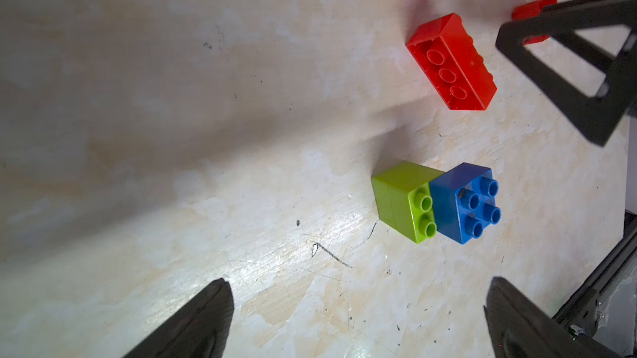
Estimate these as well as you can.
**Question:** In gripper coordinates, how is the blue brick at (x=465, y=190) offset from the fingertips? (in cm)
**Answer:** You'd move 5.9 centimeters right, 0.3 centimeters up and 5.5 centimeters forward.

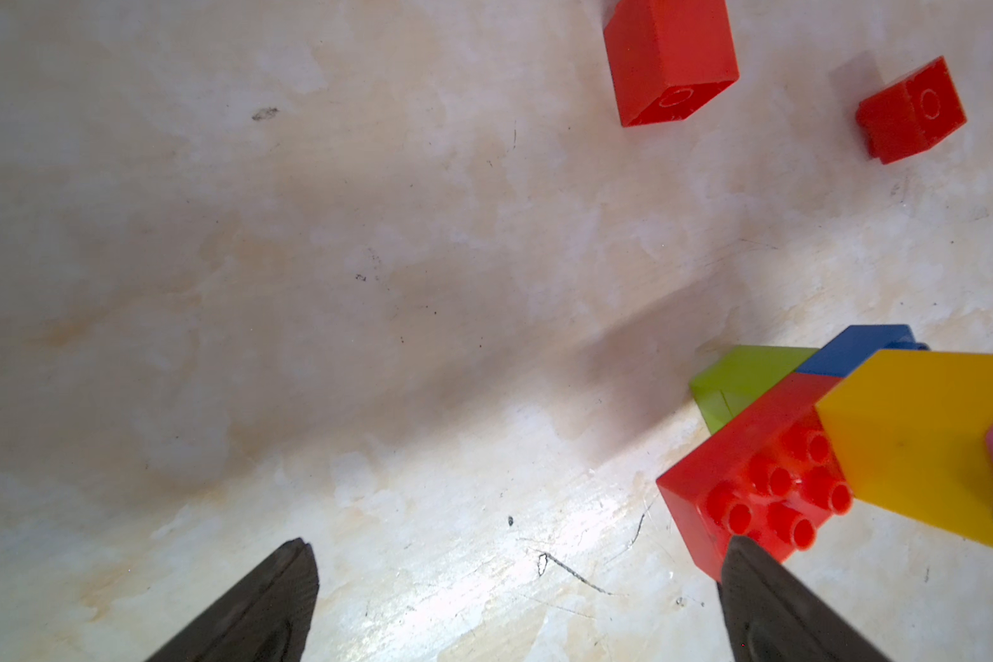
**Question:** In gripper coordinates, how is the yellow brick at (x=911, y=413) offset from the fingertips? (in cm)
**Answer:** You'd move 10.0 centimeters right, 2.1 centimeters up and 2.4 centimeters forward.

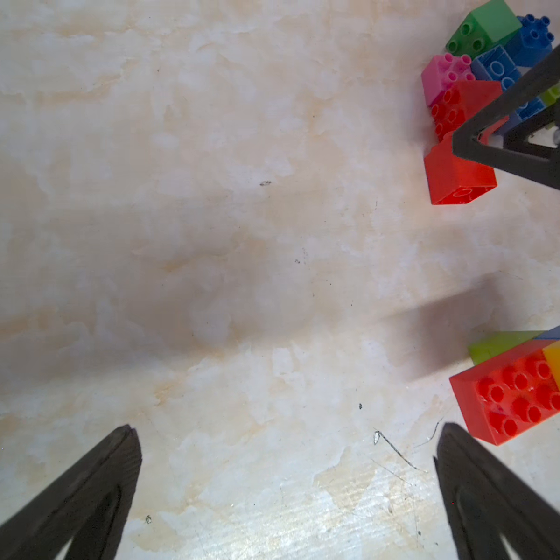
**Question:** In gripper coordinates, how is the green brick at (x=489, y=26) offset from the fingertips? (in cm)
**Answer:** You'd move 16.9 centimeters right, 13.8 centimeters up and 24.9 centimeters forward.

